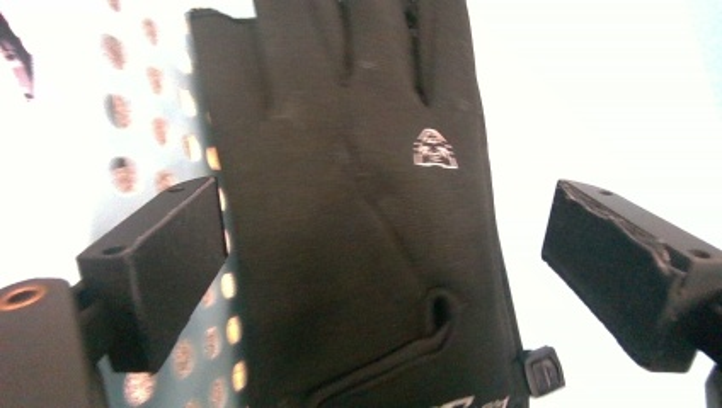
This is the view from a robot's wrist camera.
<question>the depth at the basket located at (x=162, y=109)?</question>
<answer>Around 4.1in.</answer>
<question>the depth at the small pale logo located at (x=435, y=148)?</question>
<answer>Around 4.5in.</answer>
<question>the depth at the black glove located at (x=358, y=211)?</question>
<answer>Around 4.3in.</answer>
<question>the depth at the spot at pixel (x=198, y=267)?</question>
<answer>Around 3.2in.</answer>
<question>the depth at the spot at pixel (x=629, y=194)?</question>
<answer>Around 5.6in.</answer>
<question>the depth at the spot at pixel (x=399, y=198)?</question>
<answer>Around 4.4in.</answer>
